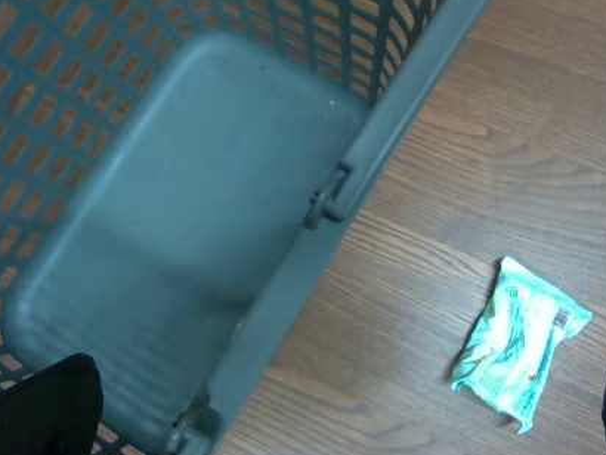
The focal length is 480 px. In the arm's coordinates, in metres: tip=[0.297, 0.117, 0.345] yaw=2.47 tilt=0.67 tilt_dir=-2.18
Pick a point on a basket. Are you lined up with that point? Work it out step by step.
Basket: pixel (145, 101)
Spot straight below the gripper: (362, 330)
Offset right in the picture ≈ -0.211 m
Offset up in the picture ≈ 0.216 m
Picture right, in the arm's axes = (cos(yaw), sin(yaw)) = (cos(2.47), sin(2.47)) = (-0.783, 0.622)
Picture up, in the arm's axes = (-sin(yaw), cos(yaw)) = (-0.622, -0.783)
Move = offset right × picture right + offset up × picture up = -0.211 × (-0.783, 0.622) + 0.216 × (-0.622, -0.783) = (0.031, -0.300) m
New position = tip + move = (0.297, 0.117) + (0.031, -0.300) = (0.328, -0.183) m
Length of the move = √(0.031² + (-0.300)²) = 0.302 m
Lined up (within 0.02 m)? 0.302 ≥ 0.02, so no
